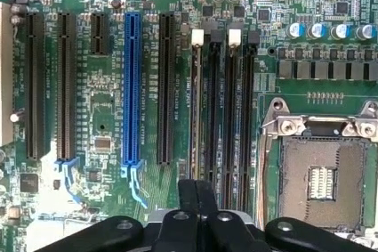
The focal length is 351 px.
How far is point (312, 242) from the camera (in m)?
0.092
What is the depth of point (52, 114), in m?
0.220
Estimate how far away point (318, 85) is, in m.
0.209
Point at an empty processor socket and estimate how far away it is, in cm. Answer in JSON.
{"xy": [326, 178], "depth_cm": 21.0}
